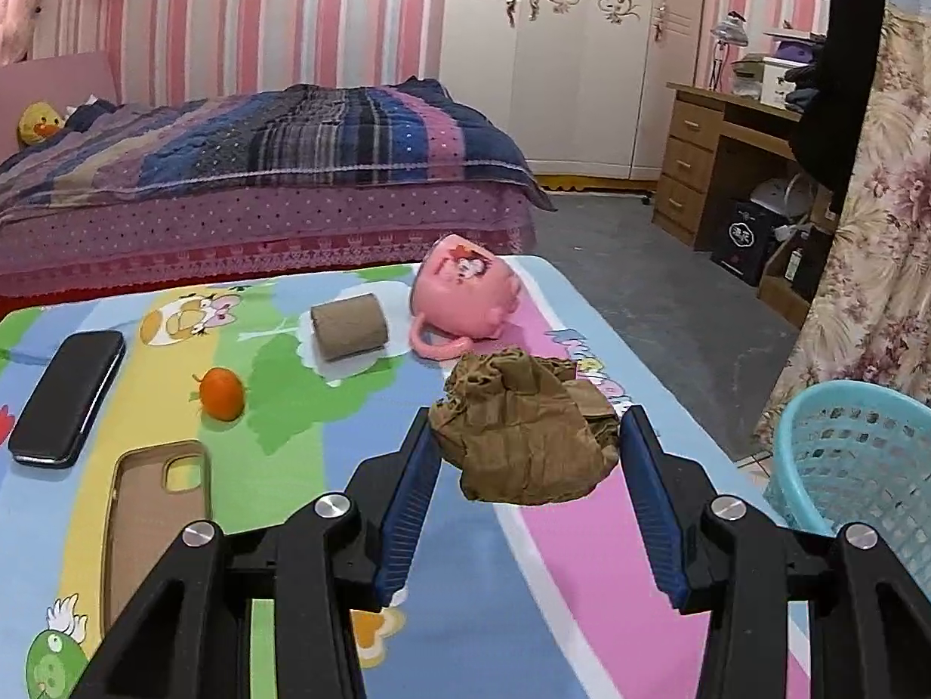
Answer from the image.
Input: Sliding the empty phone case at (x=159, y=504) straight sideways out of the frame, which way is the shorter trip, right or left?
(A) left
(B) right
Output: A
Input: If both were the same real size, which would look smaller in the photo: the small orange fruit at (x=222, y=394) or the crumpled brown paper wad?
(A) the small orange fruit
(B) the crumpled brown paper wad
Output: A
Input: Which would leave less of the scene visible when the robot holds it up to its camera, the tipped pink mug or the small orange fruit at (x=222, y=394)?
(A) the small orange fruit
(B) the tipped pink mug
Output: B
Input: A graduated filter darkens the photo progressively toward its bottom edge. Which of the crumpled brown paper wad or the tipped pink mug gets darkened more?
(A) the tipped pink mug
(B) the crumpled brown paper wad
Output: B
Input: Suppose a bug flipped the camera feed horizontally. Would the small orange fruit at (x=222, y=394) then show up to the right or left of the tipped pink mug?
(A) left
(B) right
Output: B
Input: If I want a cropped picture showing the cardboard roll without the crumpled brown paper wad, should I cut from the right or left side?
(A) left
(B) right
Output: B
